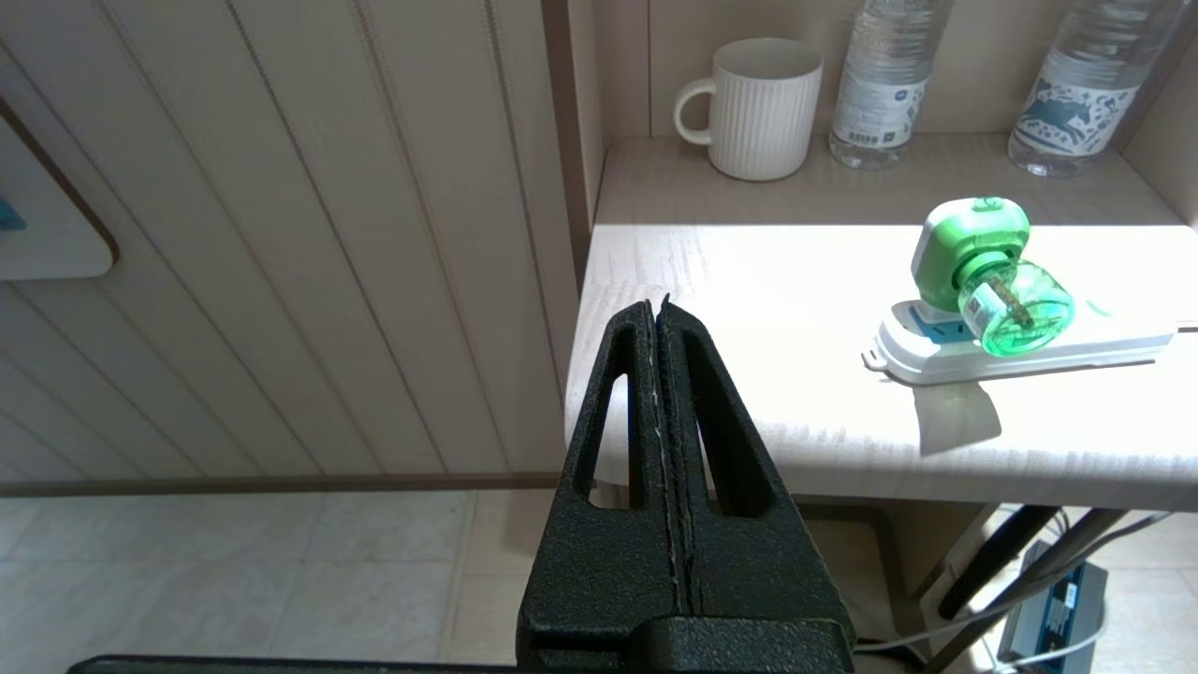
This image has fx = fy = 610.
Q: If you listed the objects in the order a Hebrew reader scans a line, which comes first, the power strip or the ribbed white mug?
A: the power strip
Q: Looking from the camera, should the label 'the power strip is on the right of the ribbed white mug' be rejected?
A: no
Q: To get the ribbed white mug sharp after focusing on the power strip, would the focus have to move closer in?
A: yes
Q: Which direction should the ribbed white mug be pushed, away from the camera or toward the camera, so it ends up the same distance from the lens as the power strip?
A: away from the camera
